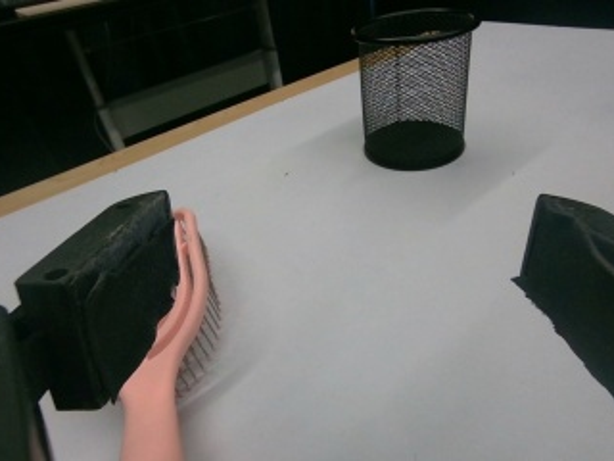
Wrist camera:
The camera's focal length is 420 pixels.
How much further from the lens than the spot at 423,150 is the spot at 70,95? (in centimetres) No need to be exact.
116
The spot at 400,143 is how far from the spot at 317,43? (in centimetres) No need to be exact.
181
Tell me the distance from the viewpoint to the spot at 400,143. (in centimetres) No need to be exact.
32
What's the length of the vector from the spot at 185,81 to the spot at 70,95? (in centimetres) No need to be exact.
44
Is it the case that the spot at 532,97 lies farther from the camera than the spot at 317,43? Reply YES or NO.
NO
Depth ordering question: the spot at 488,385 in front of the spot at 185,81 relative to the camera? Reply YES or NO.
YES
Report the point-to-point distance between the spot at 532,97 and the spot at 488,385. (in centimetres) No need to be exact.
34
